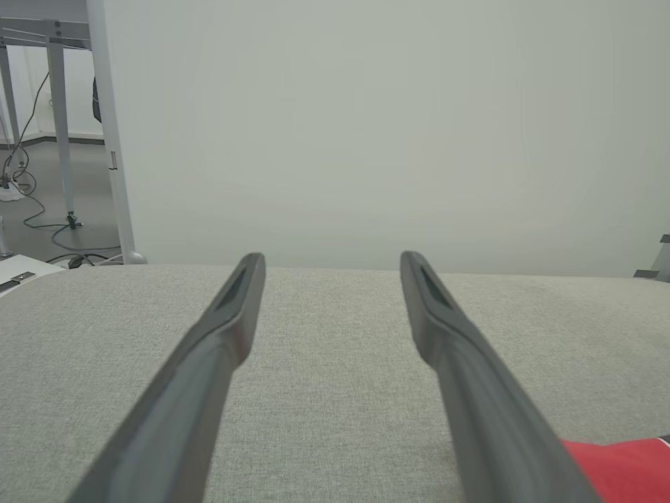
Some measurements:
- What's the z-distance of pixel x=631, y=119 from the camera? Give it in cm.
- Close to 59.3 centimetres.
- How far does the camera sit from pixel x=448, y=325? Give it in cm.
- 8.3 centimetres, roughly.
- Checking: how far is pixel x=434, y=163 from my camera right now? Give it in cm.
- The camera is 58.6 centimetres from pixel x=434, y=163.
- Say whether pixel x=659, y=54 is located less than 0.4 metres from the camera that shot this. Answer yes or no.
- no
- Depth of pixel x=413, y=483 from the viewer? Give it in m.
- Depth: 0.224 metres.
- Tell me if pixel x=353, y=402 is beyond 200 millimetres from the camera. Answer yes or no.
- yes
